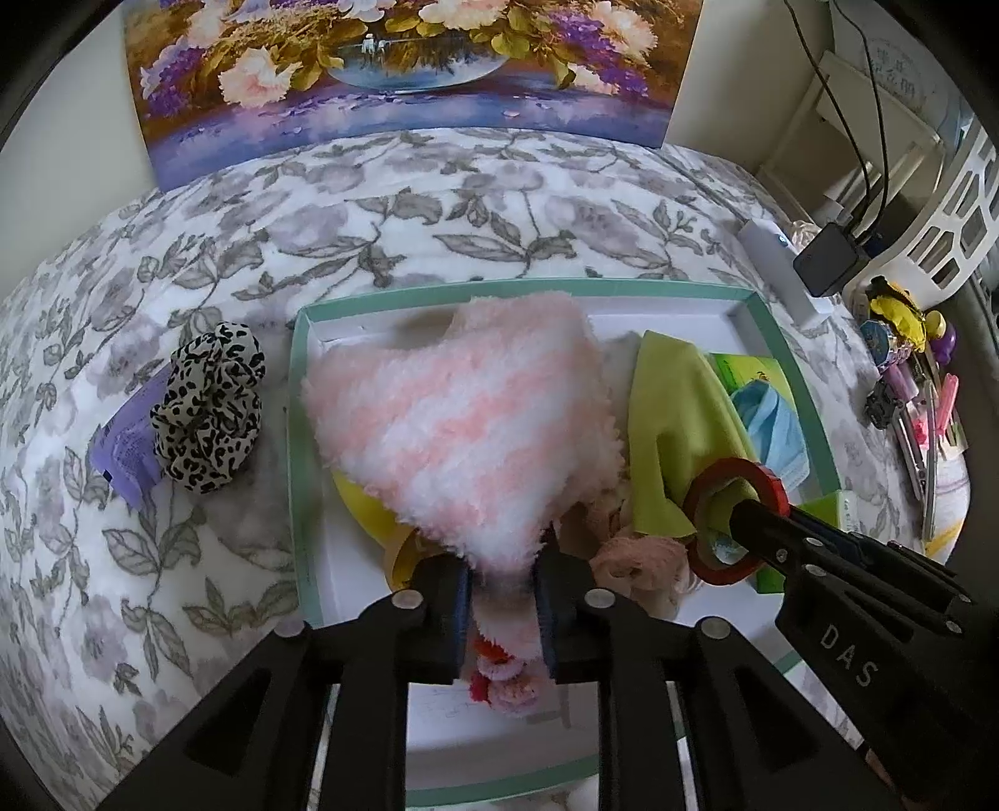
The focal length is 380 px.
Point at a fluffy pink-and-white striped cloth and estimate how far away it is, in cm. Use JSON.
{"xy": [484, 432], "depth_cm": 10.0}
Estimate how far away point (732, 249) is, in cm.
27.7
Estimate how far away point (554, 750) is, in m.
0.130
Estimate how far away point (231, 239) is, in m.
0.218
